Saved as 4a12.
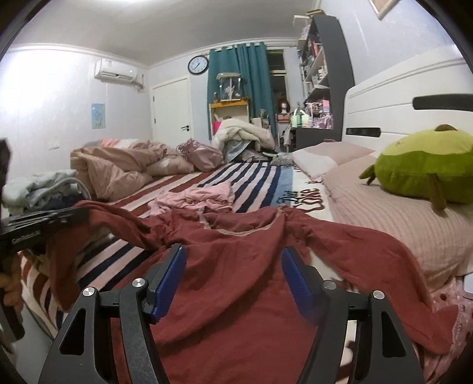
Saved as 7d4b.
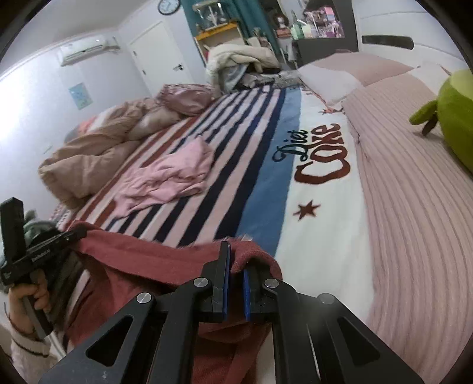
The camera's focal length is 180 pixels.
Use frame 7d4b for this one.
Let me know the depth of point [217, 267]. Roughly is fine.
0.1 m
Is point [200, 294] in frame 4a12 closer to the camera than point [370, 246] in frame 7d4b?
no
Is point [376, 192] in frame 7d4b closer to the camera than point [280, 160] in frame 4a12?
yes
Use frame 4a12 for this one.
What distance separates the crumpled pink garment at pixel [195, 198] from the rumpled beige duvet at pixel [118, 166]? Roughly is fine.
0.5 m
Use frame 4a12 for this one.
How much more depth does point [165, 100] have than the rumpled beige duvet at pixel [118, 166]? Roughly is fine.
2.3 m
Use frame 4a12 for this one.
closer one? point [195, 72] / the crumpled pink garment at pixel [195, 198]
the crumpled pink garment at pixel [195, 198]
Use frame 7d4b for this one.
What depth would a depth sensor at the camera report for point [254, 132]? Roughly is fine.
0.5 m
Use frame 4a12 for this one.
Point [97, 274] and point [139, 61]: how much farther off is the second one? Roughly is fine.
2.2 m
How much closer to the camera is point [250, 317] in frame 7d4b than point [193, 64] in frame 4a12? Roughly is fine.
2.6 m
